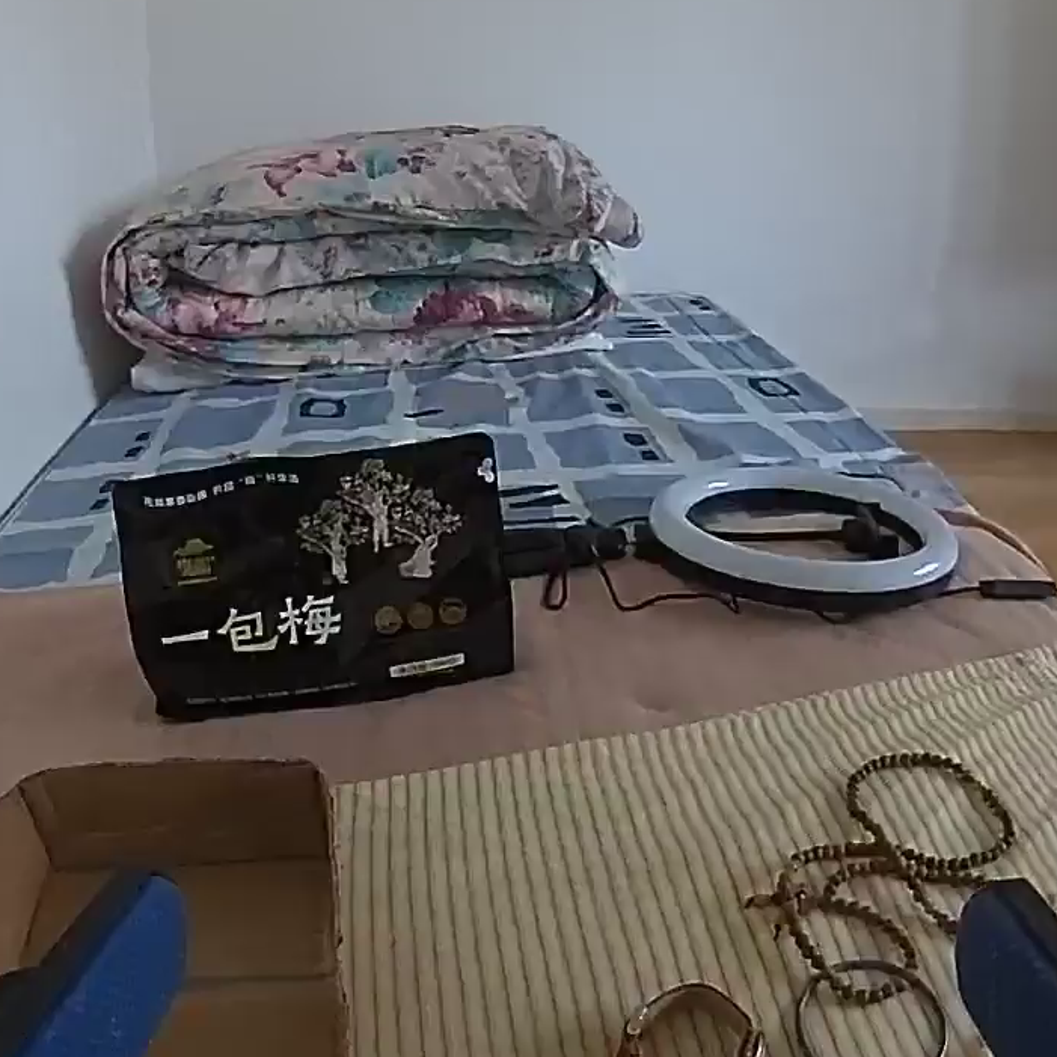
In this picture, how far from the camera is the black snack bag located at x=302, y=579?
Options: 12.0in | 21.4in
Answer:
21.4in
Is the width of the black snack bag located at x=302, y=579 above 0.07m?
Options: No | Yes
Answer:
Yes
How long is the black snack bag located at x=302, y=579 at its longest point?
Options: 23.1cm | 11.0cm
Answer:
23.1cm
